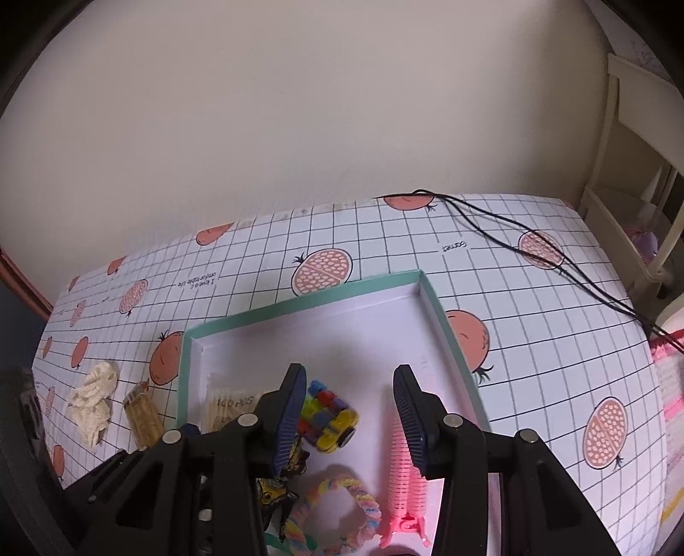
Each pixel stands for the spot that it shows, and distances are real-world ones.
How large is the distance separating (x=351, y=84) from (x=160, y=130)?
299 mm

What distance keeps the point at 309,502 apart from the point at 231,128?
43.8cm

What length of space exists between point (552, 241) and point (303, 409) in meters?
0.335

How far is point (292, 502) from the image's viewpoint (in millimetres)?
144

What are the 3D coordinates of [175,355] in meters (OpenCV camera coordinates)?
(-0.194, 0.060, 0.247)

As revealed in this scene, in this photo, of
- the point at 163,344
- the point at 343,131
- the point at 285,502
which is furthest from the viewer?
the point at 343,131

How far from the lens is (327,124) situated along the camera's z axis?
29.7cm

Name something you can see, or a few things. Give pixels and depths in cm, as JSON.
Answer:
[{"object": "multicoloured block toy", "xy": [327, 415], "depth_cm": 15.5}, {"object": "pink hair clip", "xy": [402, 479], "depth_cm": 13.6}]

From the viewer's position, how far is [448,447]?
0.229 ft

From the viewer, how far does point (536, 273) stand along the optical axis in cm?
23.1

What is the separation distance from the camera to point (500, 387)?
0.178 metres

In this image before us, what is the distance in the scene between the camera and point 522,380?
6.95 inches

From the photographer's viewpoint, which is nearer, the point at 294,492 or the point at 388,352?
the point at 294,492

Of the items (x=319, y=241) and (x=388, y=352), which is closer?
(x=388, y=352)

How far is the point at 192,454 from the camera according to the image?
0.209 ft

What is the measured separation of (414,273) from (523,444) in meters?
0.173

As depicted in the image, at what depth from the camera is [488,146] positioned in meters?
0.299

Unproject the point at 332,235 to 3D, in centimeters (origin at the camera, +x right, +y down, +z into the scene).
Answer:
(-1.8, -8.0, 30.8)
